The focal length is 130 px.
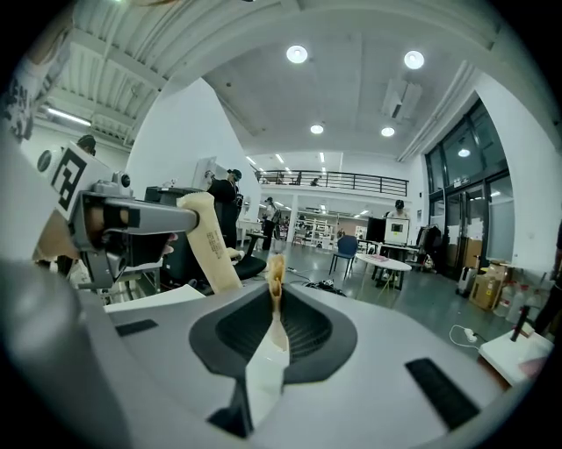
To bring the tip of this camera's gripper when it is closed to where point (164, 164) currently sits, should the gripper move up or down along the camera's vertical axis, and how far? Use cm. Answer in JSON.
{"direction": "up", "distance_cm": 98.0}

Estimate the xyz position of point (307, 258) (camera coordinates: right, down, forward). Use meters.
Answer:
(0.741, 1.040, 3.530)

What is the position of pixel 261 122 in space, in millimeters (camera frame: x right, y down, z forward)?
(-954, -4820, 5637)

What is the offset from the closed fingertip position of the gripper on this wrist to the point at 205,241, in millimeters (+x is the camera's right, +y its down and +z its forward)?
(-88, -26, 48)

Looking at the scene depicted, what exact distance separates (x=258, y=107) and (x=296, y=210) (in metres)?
4.911

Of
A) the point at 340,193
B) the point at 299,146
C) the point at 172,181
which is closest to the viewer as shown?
the point at 172,181

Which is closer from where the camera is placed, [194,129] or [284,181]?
[194,129]

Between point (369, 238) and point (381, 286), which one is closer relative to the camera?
point (381, 286)

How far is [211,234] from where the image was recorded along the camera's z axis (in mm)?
158

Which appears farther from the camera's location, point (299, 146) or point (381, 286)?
point (299, 146)

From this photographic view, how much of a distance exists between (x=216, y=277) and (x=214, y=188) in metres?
1.244

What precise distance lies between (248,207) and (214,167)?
2.145 metres

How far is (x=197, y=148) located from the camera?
2.226 metres

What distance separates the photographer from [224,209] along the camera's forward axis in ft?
4.534

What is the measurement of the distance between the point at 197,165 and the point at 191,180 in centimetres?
32.9

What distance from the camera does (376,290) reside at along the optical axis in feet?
5.666

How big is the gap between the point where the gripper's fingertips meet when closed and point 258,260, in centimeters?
126.2

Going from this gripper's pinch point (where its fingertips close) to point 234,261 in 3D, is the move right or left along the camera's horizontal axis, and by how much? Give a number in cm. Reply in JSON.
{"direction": "left", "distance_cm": 39.5}

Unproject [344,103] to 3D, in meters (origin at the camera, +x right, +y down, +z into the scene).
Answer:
(2.403, -4.389, 3.757)

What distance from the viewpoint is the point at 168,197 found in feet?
3.730

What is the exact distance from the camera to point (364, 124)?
4.341 meters

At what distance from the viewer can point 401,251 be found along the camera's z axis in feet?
6.043

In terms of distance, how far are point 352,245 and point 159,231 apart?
2907 mm

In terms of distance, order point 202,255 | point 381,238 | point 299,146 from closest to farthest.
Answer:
point 202,255 → point 381,238 → point 299,146

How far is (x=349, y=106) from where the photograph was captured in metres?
3.801

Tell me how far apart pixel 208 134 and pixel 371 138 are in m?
6.417

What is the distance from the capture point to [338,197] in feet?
18.089
